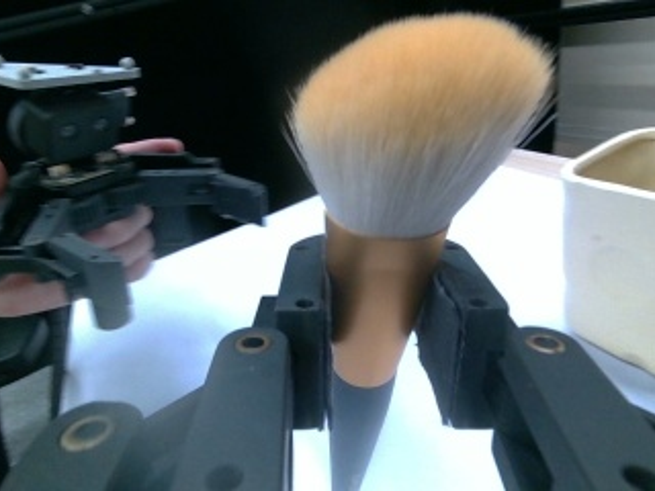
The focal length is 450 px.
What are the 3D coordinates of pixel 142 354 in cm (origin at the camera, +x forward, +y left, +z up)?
(37.8, 15.7, -9.3)

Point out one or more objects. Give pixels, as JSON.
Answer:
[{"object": "brush", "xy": [383, 307]}]

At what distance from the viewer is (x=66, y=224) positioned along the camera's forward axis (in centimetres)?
21.7

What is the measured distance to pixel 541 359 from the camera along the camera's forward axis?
0.064 metres

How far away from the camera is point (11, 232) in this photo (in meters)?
0.218

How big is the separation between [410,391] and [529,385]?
223 millimetres

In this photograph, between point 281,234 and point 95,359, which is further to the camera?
point 281,234

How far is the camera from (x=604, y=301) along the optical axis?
0.235 meters

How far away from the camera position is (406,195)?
0.068 meters

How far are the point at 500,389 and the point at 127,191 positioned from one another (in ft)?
0.768

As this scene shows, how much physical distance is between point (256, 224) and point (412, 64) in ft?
0.694

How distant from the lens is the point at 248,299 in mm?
413

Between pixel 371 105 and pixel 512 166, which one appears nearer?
pixel 371 105

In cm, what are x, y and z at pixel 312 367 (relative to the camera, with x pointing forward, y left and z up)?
(7.1, 0.2, -2.0)

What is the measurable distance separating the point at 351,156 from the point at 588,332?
25.0 cm

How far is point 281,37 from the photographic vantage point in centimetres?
112.7

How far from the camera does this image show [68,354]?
40.9 centimetres

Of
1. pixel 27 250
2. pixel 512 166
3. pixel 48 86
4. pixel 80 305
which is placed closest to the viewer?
pixel 27 250
